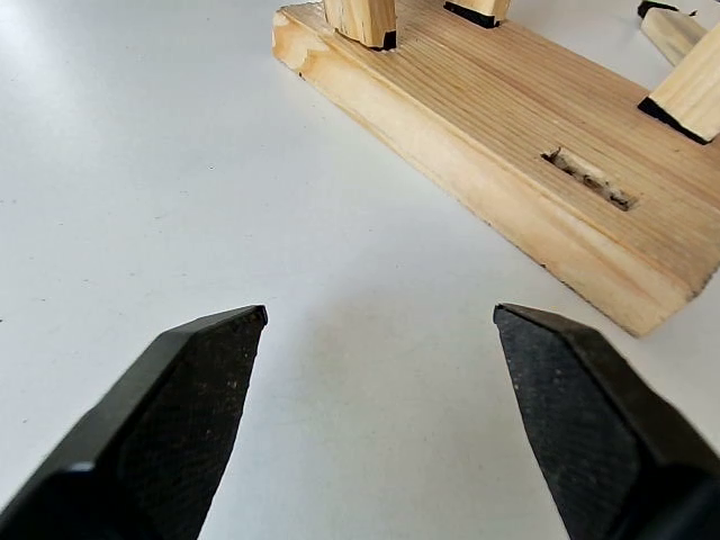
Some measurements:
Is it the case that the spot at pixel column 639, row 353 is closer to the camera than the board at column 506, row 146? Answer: yes
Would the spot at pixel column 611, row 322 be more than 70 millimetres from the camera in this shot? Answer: yes
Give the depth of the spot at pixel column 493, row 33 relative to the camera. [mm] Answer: Depth: 214 millimetres.
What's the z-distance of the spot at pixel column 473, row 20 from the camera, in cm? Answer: 21.4 centimetres, roughly.
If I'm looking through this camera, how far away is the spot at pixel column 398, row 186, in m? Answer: 0.164 metres or so.
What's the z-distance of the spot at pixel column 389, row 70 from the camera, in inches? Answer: I'd estimate 6.6 inches.
